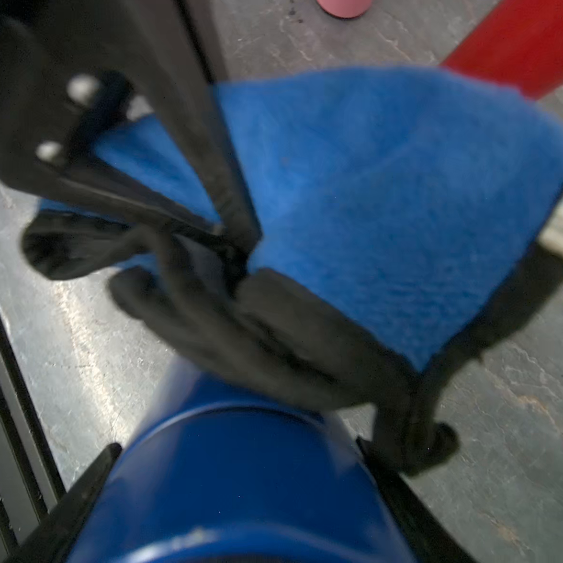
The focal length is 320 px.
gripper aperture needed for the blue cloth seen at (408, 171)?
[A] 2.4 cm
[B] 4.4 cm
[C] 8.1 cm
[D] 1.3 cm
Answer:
[C]
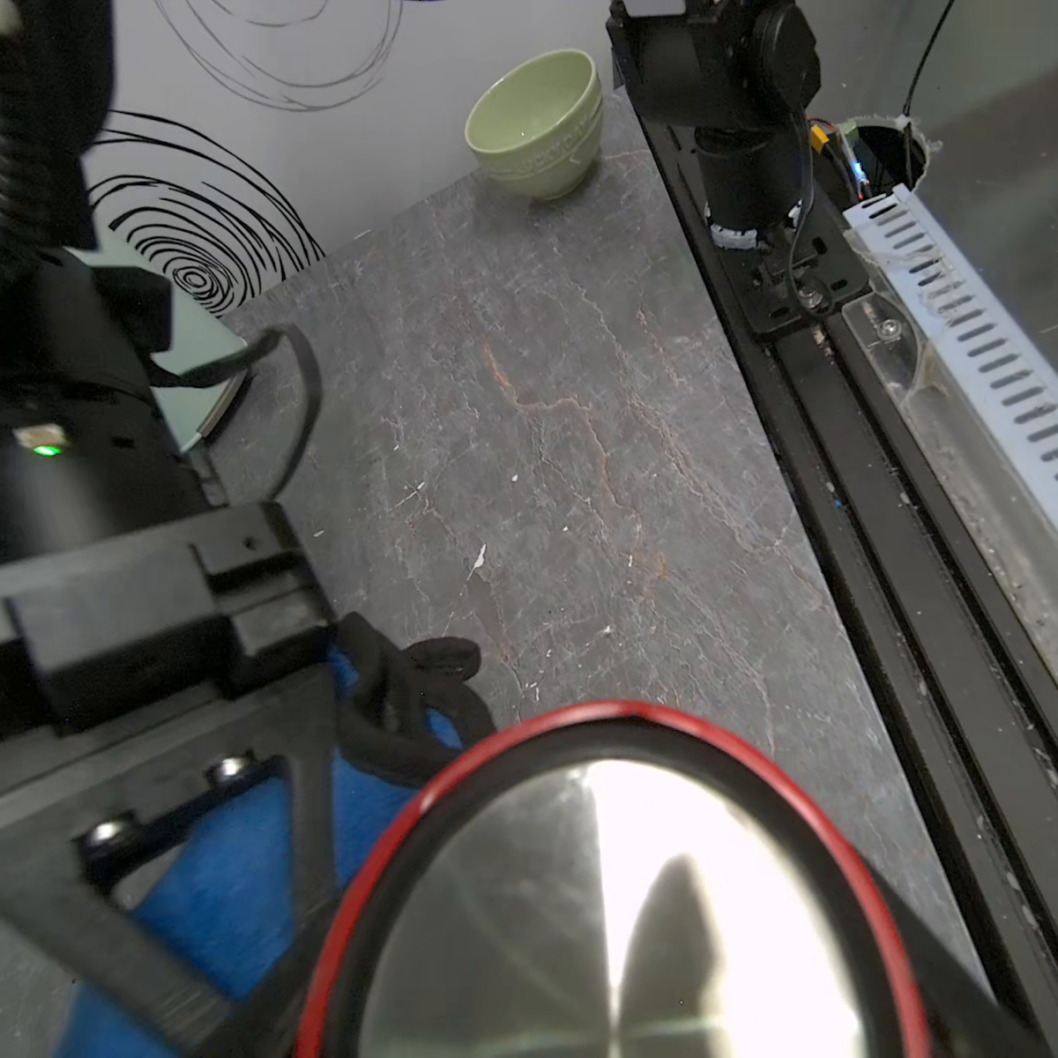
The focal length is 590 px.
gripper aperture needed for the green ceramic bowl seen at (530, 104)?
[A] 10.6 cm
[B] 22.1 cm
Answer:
[A]
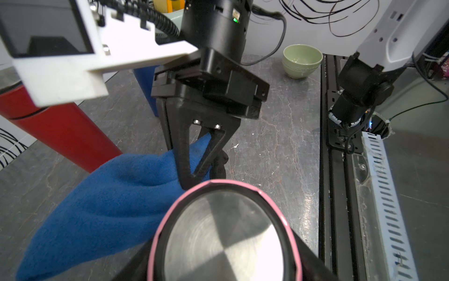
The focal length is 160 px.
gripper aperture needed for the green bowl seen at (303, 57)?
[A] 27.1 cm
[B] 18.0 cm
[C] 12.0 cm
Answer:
[C]
